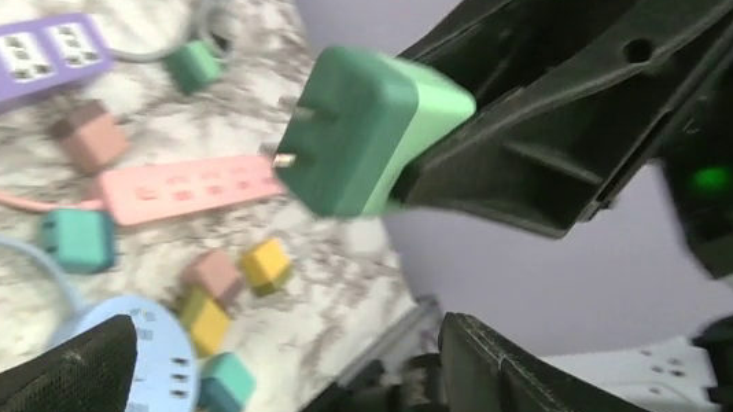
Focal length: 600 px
Prompt: Which image direction, right or left, takes a centred tool toward the pink power strip?
Response: Left

Prompt: To slip past the pink power strip without contact, should the gripper travel along the left or right part of the frame?
Response: Right

Prompt: In a depth map where nearer surfaces are rendered brighter, which of the pink power strip or the teal plug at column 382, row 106 would appear brighter?
Response: The teal plug

